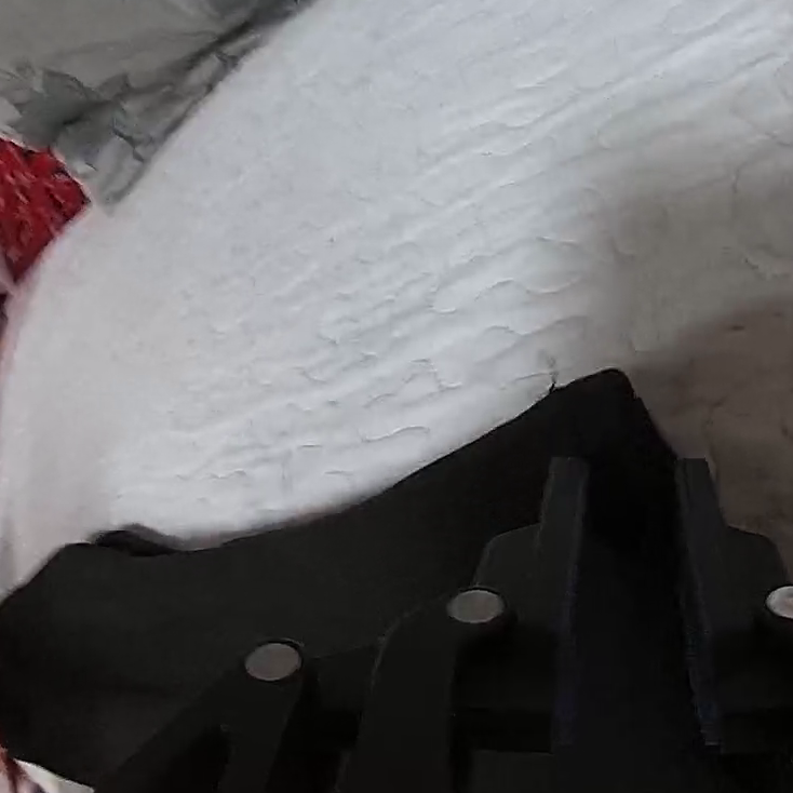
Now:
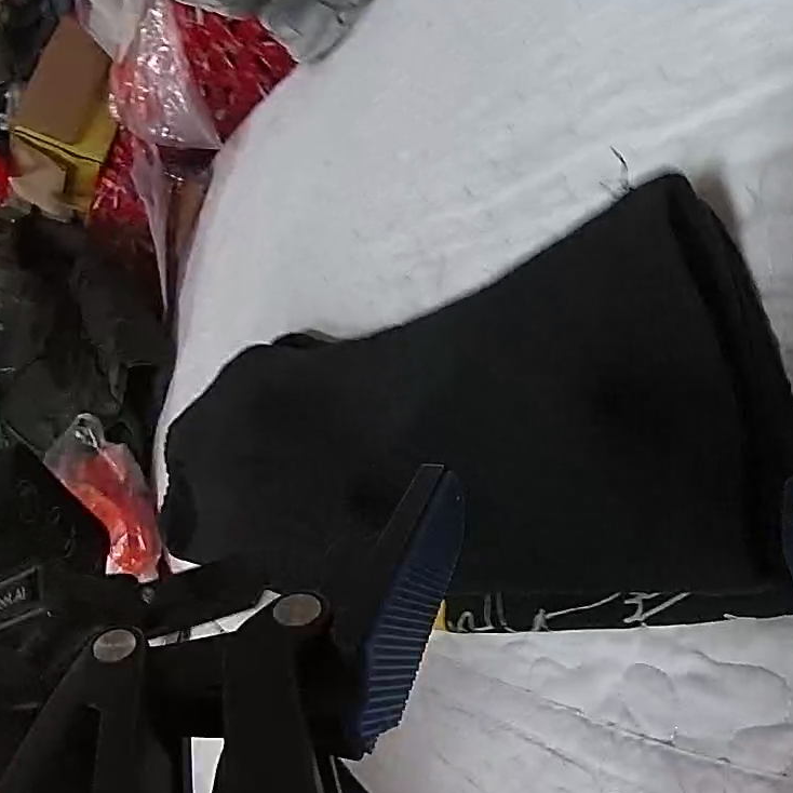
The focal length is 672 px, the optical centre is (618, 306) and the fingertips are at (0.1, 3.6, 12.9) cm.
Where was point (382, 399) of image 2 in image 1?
[261, 615]
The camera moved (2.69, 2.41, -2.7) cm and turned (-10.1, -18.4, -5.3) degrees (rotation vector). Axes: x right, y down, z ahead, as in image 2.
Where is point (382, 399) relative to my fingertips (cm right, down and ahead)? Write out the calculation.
Match in image 1: (261, 615)
Lens distortion: too large to triangulate
Depth ≈ 25.6 cm
Right of the camera ≈ -9.5 cm
Down from the camera ≈ 3.7 cm
Offset = (right, down, depth) - fingertips = (-9.5, 3.7, 25.6) - (0.1, 3.6, 12.9) = (-9.6, 0.1, 12.7) cm
Between the fingers? no
